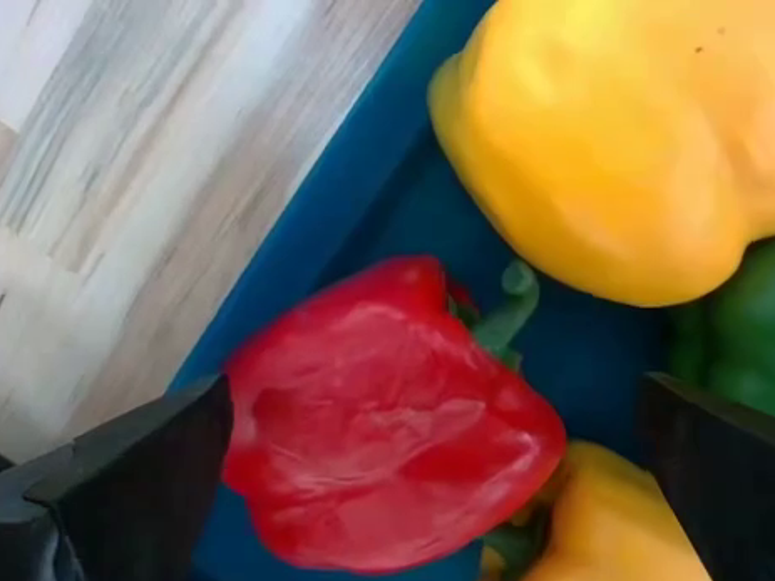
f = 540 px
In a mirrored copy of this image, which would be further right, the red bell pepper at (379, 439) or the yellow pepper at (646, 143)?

The red bell pepper.

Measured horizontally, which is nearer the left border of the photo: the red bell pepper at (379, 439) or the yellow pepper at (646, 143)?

The red bell pepper.

